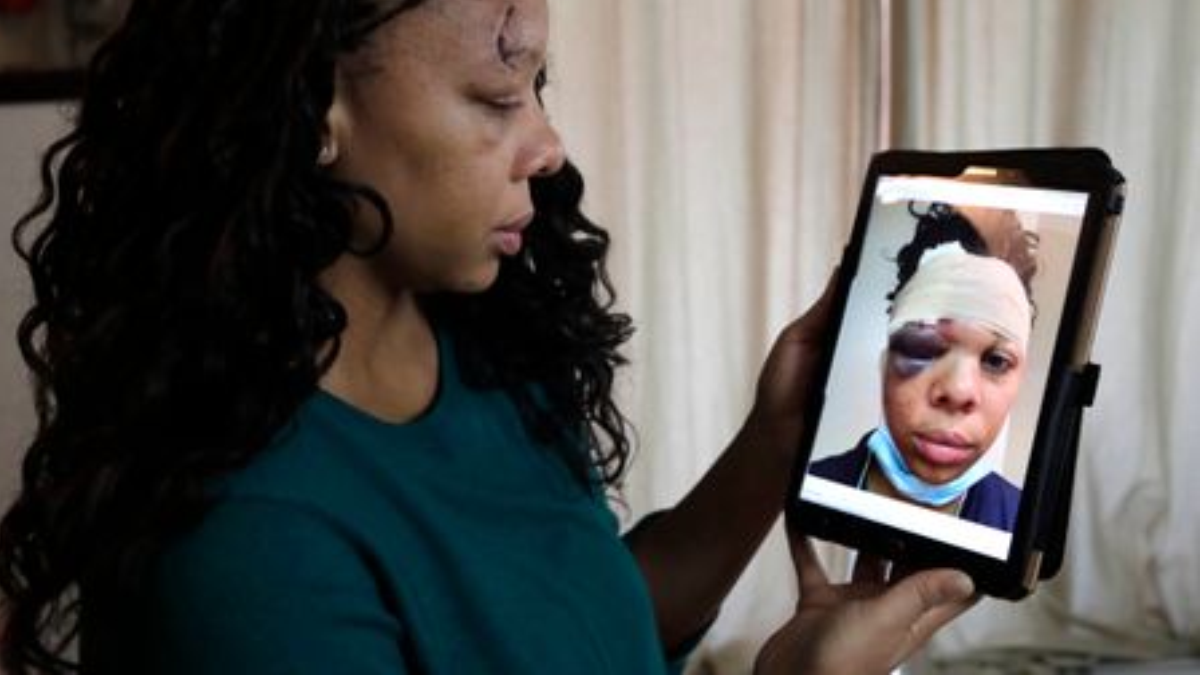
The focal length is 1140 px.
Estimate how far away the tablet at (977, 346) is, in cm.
81.9
